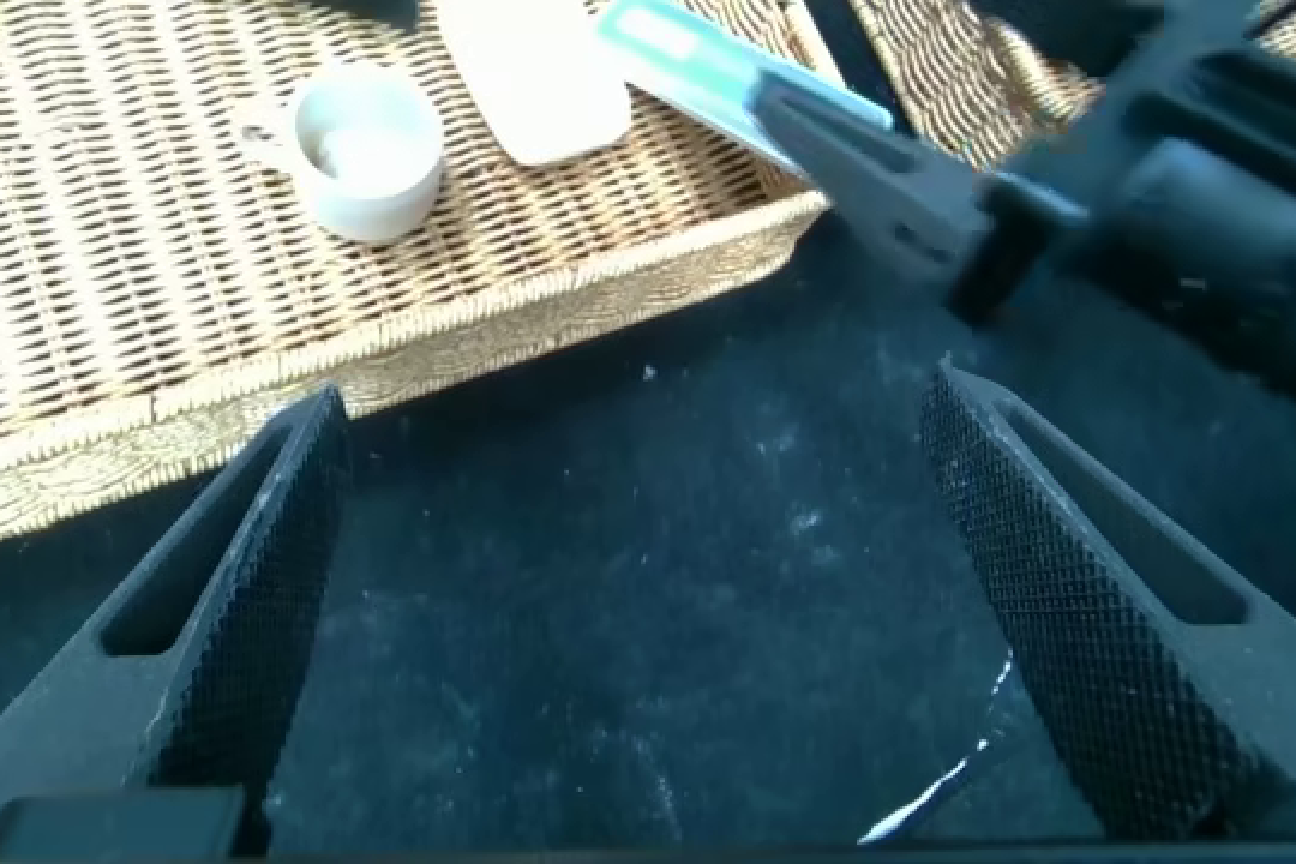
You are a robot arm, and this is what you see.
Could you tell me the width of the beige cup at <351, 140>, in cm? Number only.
5.5
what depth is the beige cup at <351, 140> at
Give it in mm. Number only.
293
